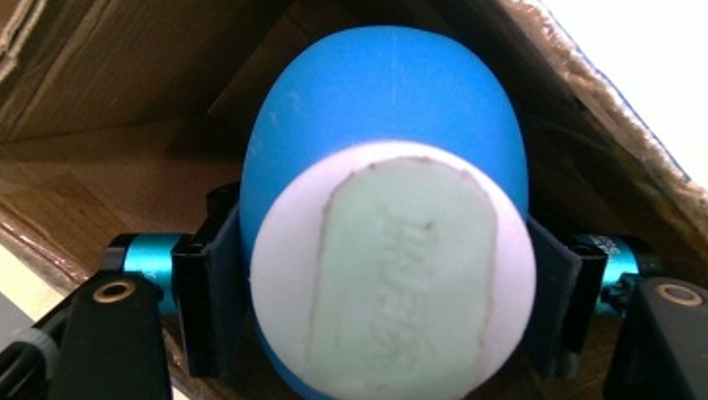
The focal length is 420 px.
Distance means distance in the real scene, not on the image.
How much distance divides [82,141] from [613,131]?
13.1cm

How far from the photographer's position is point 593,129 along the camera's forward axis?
7.9 cm

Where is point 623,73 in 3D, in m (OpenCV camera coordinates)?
(0.138, -0.065, 0.224)

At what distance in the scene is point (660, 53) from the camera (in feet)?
0.726

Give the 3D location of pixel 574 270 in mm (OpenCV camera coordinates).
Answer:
(38, 12, 74)

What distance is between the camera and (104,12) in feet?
0.285

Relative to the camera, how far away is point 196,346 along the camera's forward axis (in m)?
0.075

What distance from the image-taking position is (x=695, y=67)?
222mm

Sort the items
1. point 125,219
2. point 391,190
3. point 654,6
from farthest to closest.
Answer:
point 654,6 > point 125,219 > point 391,190

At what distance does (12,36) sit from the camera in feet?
0.231

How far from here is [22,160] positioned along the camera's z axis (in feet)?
0.309

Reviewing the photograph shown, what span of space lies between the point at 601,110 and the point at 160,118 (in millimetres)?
161

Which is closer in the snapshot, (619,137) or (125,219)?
(619,137)

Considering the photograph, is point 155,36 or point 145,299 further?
point 155,36

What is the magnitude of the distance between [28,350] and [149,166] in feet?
0.305

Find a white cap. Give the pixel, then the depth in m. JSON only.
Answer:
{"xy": [396, 291], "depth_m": 0.058}

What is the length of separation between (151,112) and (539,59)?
14.0 centimetres

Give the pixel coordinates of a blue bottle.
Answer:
(377, 135)

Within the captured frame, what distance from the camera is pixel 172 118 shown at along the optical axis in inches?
7.41
